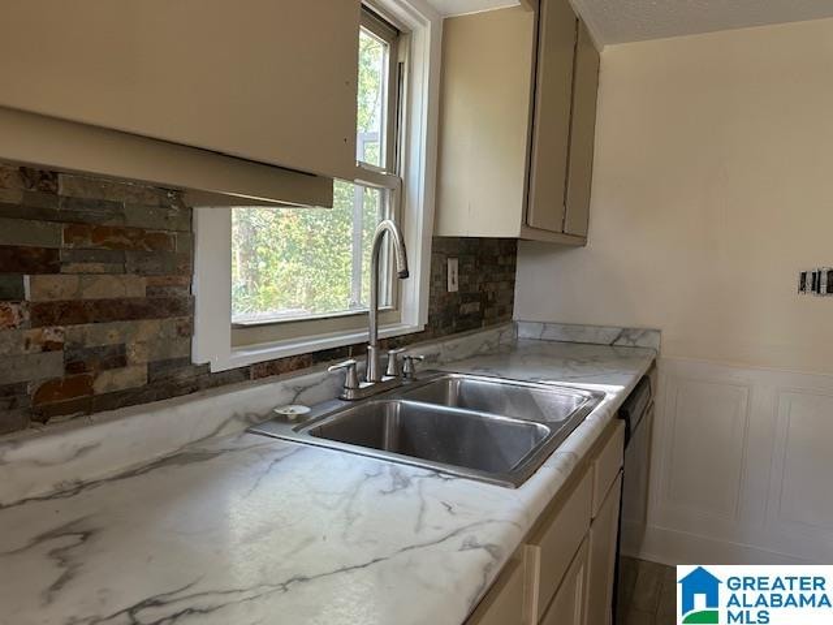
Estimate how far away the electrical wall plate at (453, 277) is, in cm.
212.3
